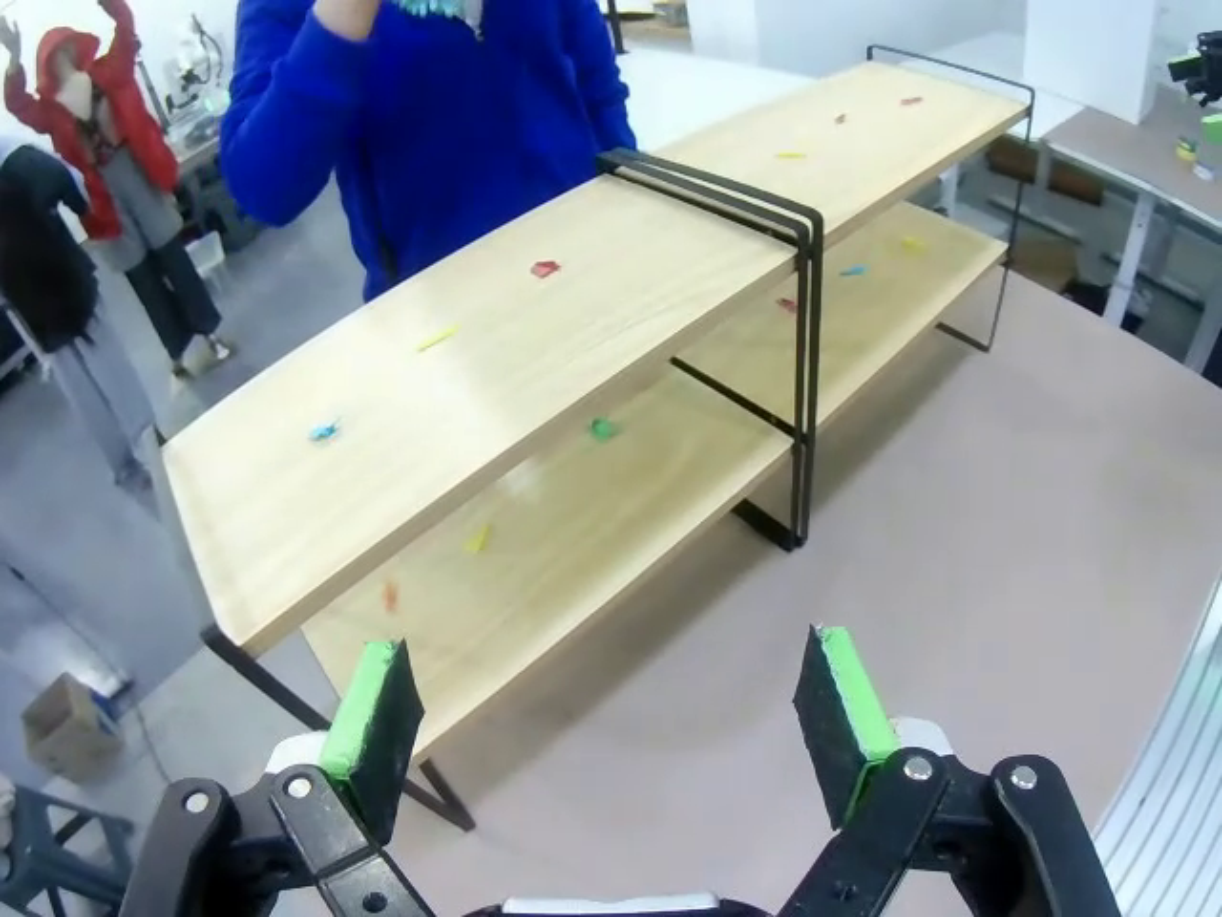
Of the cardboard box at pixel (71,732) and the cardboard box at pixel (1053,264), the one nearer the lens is the cardboard box at pixel (71,732).
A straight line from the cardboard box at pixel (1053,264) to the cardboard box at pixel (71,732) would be 3.307 m long.
